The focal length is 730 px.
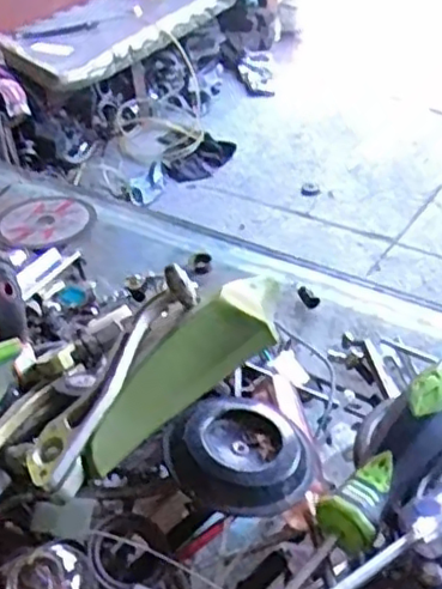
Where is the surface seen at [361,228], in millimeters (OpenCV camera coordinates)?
(482, -227, 2557)

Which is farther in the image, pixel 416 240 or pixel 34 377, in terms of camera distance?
pixel 416 240

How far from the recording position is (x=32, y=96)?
278.7 cm

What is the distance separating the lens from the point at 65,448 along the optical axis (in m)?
0.308

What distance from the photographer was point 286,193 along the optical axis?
269.8 cm

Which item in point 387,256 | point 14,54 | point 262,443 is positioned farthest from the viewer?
point 14,54

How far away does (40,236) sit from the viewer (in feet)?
1.827

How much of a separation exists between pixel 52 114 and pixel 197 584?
2.704 meters

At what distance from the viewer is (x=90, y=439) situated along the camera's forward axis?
318 mm

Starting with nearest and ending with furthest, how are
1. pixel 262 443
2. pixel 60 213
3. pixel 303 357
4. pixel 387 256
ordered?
pixel 262 443 → pixel 303 357 → pixel 60 213 → pixel 387 256

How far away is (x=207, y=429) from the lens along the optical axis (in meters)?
0.332

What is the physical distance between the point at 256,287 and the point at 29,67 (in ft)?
8.597

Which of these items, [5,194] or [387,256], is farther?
[387,256]

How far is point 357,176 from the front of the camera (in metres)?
2.840

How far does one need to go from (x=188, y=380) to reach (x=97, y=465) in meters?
0.059

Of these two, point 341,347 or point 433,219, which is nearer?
point 341,347

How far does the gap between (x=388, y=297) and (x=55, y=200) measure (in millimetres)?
279

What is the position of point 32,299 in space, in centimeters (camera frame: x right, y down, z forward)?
(-12.2, 0.4, 47.2)

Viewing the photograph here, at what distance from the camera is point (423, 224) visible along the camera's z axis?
2601mm

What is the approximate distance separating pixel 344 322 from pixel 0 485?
24.2cm

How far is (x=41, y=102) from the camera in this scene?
281.1cm

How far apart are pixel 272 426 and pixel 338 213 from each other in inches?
92.74

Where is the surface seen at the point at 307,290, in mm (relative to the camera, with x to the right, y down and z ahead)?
(57, -2, 484)
